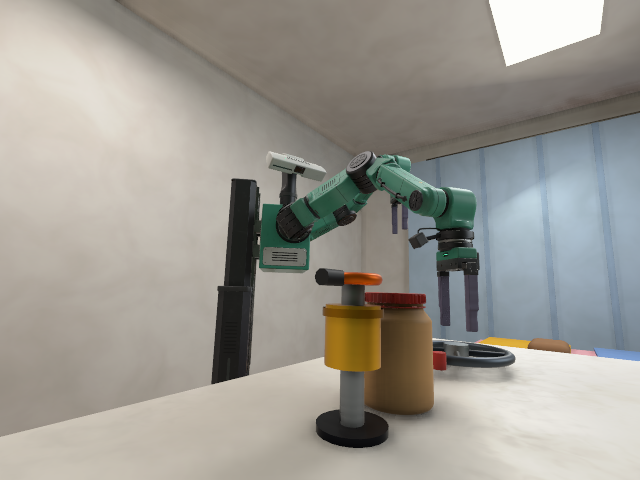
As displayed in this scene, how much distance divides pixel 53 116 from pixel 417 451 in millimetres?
2475

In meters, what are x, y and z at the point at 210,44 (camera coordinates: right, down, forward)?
(-0.882, -1.574, 2.570)

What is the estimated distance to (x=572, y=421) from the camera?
0.344m

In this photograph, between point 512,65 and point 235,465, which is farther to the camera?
point 512,65

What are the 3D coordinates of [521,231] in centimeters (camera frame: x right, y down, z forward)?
(211.3, -8.9, 334.7)

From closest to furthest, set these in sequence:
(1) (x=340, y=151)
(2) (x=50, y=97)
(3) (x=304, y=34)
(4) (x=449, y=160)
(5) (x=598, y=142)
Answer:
(2) (x=50, y=97), (3) (x=304, y=34), (5) (x=598, y=142), (4) (x=449, y=160), (1) (x=340, y=151)

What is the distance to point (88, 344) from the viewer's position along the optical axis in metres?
1.931

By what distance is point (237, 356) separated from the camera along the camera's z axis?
3.196 feet

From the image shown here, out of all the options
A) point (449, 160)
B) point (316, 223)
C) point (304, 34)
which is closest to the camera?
point (316, 223)

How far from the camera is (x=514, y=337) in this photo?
3.256m

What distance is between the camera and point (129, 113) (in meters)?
2.216

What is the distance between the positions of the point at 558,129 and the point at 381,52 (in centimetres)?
209.5

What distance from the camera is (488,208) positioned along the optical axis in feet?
11.716

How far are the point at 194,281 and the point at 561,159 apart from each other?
3679mm

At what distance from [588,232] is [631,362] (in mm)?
3029

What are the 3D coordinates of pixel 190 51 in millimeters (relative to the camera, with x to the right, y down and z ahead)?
(-1068, -1554, 2632)

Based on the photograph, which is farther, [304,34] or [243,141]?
[243,141]

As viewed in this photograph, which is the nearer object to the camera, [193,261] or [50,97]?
[50,97]

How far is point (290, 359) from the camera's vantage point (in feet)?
10.816

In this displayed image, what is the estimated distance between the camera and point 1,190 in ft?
5.508

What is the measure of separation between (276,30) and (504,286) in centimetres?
322.8

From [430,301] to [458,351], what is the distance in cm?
345.2

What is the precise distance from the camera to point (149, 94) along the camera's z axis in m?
2.336
